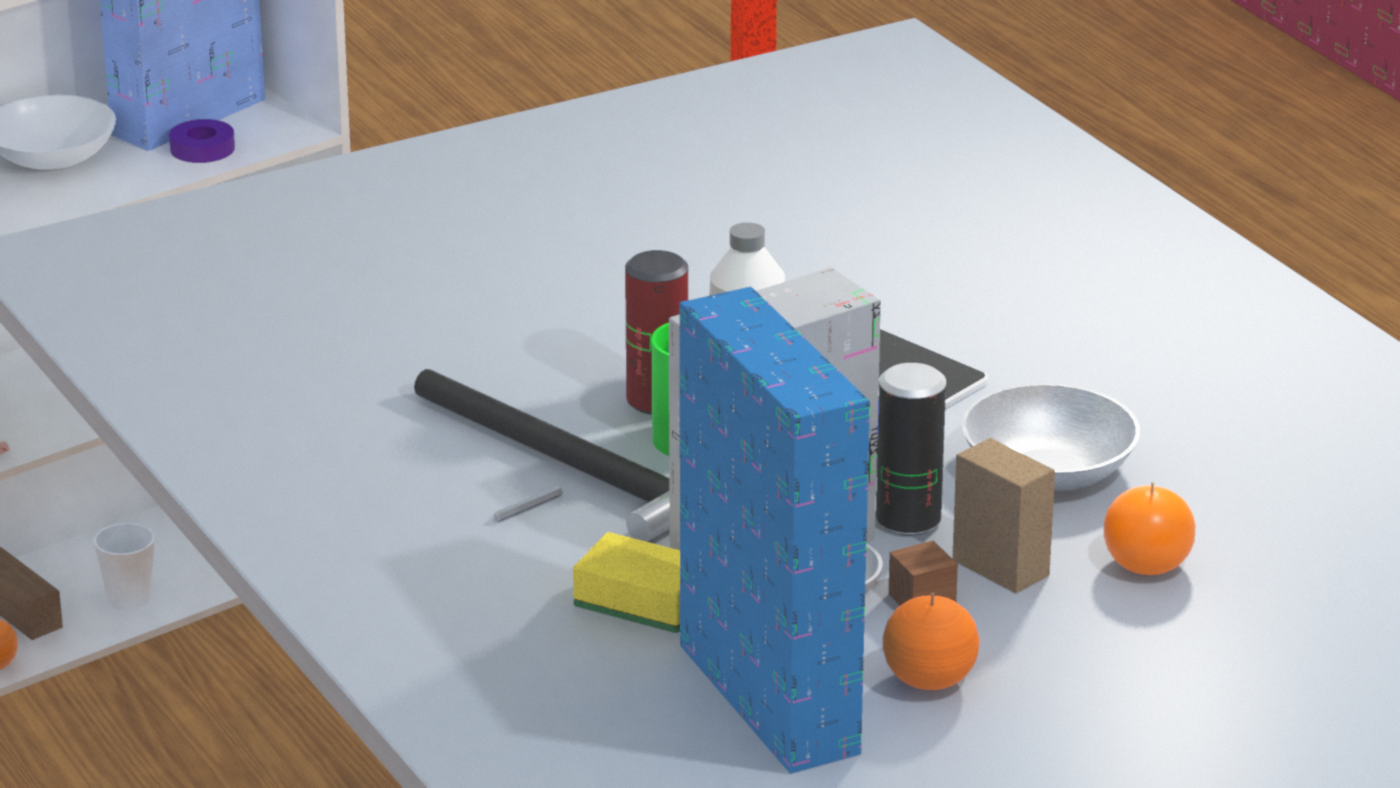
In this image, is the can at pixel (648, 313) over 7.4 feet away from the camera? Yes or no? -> Yes
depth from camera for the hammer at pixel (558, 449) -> 10.7 feet
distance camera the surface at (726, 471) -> 9.5 feet
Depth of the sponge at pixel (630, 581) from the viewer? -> 10.0 feet
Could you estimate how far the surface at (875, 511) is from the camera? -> 10.6 feet
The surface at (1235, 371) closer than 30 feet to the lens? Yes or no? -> Yes
